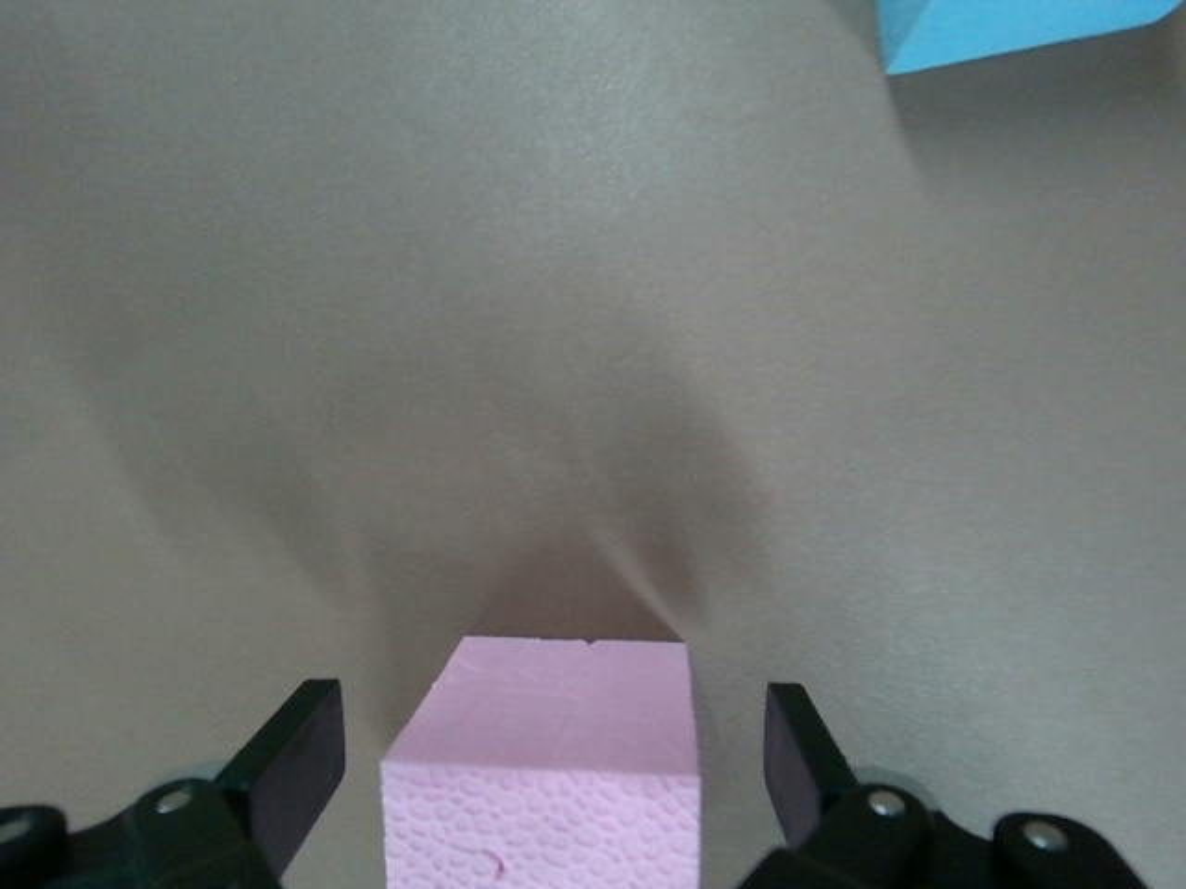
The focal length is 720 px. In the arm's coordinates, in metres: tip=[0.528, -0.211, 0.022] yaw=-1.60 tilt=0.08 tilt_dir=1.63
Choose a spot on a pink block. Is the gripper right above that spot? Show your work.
Pink block: pixel (542, 769)
Where the gripper would land: (553, 723)
Offset right in the image ≈ 0.002 m
Offset up in the image ≈ 0.005 m (measured parallel to the ground, though from here the point appears below the landing spot)
Image right, in the arm's axes = (cos(yaw), sin(yaw)) = (cos(-1.60), sin(-1.60)) = (-0.029, -1.000)
Image up, in the arm's axes = (-sin(yaw), cos(yaw)) = (1.000, -0.029)
Move = offset right × image right + offset up × image up = 0.002 × (-0.029, -1.000) + 0.005 × (1.000, -0.029) = (0.005, -0.002) m
New position = tip + move = (0.528, -0.211) + (0.005, -0.002) = (0.533, -0.213) m
Length of the move = √(0.005² + (-0.002)²) = 0.005 m
Lined up (within 0.02 m)? 0.005 < 0.02, so yes
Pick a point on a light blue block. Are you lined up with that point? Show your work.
Light blue block: pixel (923, 32)
Where the gripper would land: (553, 723)
Offset right in the image ≈ 0.080 m
Offset up in the image ≈ 0.148 m
Image right, in the arm's axes = (cos(yaw), sin(yaw)) = (cos(-1.60), sin(-1.60)) = (-0.029, -1.000)
Image up, in the arm's axes = (-sin(yaw), cos(yaw)) = (1.000, -0.029)
Move = offset right × image right + offset up × image up = 0.080 × (-0.029, -1.000) + 0.148 × (1.000, -0.029) = (0.146, -0.084) m
New position = tip + move = (0.528, -0.211) + (0.146, -0.084) = (0.674, -0.295) m
Length of the move = √(0.146² + (-0.084)²) = 0.168 m
Lined up (within 0.02 m)? 0.168 ≥ 0.02, so no
